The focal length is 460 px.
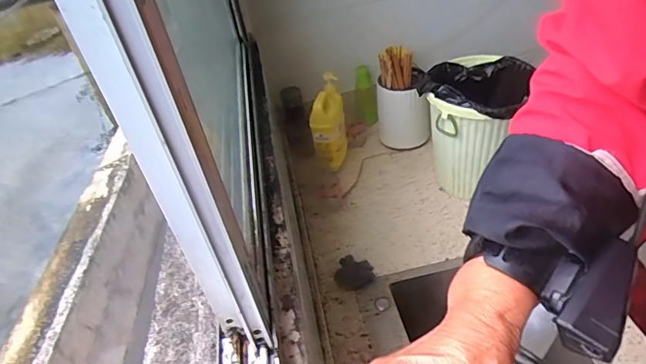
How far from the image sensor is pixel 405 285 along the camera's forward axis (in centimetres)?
103.6

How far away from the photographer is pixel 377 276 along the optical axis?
3.484 ft

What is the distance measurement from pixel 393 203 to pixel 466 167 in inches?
9.13

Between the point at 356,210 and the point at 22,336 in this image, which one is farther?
the point at 22,336

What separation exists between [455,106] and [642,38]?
2.797 ft

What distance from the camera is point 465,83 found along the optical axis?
4.012ft

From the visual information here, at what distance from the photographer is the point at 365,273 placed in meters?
1.039

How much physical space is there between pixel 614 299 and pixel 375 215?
988mm

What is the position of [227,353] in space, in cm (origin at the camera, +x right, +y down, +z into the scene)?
(-10.5, 18.7, 50.0)

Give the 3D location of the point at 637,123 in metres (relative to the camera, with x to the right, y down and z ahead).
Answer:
(0.185, -0.034, 0.270)

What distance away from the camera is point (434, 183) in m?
1.306

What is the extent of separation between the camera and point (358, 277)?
3.410ft

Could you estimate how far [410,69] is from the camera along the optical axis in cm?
135.0

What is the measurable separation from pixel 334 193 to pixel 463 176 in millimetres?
341

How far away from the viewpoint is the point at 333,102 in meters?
1.360

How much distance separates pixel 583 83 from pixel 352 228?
38.21 inches

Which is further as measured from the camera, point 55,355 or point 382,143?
point 55,355

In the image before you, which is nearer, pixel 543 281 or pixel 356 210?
pixel 543 281

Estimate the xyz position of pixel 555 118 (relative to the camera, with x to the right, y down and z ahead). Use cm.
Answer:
(14.6, -4.0, 28.7)

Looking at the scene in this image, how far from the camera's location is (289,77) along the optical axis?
1.503m

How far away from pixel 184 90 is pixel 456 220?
98.2cm

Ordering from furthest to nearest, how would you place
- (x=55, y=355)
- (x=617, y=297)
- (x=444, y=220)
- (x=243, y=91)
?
(x=55, y=355) → (x=444, y=220) → (x=243, y=91) → (x=617, y=297)

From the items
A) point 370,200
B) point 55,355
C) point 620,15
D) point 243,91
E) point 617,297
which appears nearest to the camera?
point 620,15
